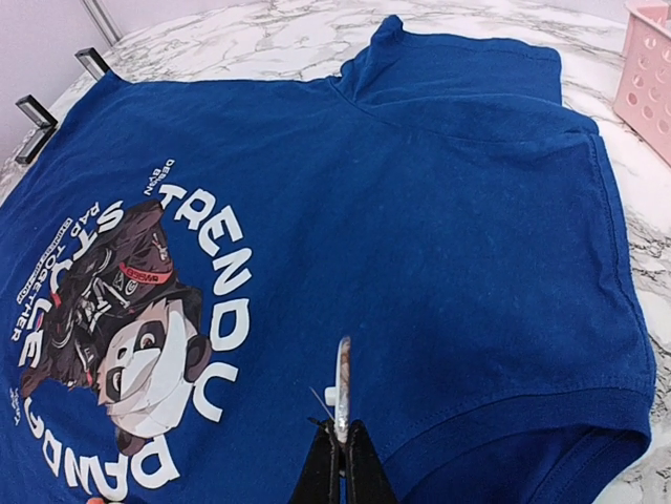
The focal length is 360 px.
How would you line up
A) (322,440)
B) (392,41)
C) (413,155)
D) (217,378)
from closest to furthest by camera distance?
(322,440)
(217,378)
(413,155)
(392,41)

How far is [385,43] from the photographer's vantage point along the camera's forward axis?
0.266 m

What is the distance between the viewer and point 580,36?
0.820ft

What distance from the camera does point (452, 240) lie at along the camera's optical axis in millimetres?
168

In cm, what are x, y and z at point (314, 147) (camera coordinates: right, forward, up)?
(-1.5, 22.5, 6.7)

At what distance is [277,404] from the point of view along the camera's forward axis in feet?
0.484

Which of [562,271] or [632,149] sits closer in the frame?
[562,271]

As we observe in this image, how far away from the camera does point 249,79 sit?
0.298 metres

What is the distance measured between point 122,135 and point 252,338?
0.283 m

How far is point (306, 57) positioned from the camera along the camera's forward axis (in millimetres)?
305

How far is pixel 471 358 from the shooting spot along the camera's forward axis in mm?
138

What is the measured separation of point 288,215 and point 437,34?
0.721 feet

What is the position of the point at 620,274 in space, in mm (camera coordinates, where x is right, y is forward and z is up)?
(136, 135, -11)

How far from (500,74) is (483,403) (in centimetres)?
22.6

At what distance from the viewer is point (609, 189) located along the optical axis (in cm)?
15.8

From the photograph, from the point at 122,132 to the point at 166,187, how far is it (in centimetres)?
14.5

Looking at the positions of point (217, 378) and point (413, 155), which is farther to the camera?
point (413, 155)
